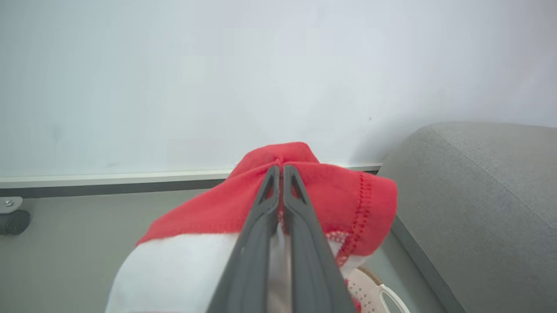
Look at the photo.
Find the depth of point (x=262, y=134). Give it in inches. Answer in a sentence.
The depth is 21.6 in.

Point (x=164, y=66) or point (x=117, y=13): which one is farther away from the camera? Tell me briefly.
Point (x=164, y=66), I'd say.

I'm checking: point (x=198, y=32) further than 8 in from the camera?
Yes.

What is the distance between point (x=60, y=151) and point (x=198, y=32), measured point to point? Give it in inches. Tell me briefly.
~16.2 in

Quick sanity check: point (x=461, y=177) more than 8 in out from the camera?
Yes.

